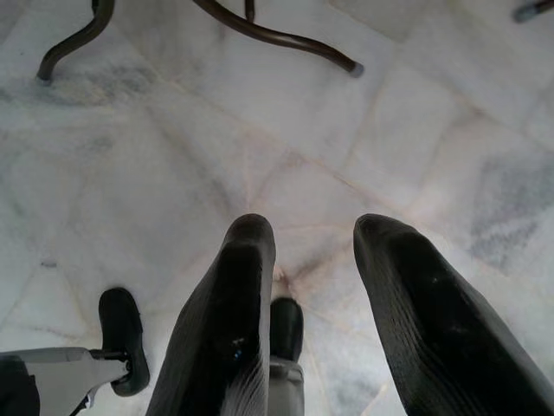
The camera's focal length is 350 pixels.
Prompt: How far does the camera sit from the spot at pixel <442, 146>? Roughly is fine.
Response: 68cm

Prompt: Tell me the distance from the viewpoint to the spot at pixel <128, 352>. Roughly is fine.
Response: 62cm

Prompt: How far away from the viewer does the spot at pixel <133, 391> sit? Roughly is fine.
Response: 63cm

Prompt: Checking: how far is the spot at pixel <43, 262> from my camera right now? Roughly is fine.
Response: 69cm

